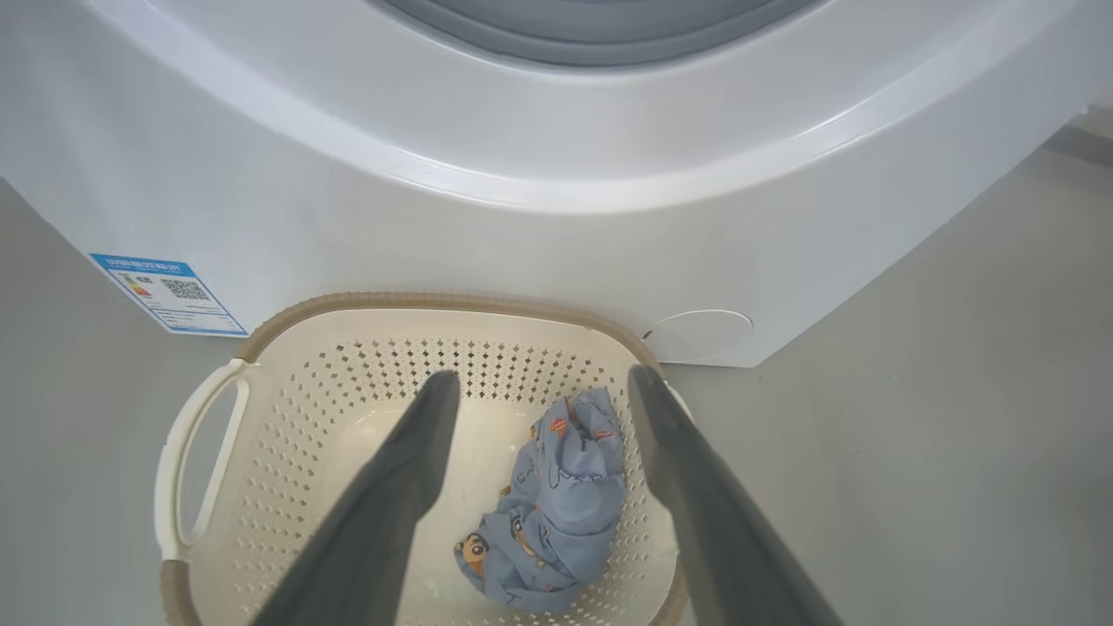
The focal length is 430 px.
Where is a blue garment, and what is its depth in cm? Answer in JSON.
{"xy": [561, 496], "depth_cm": 29.3}
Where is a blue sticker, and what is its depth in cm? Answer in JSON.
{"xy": [169, 294], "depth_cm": 31.9}
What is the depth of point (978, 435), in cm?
51.8
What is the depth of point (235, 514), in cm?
25.3
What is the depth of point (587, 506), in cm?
29.5
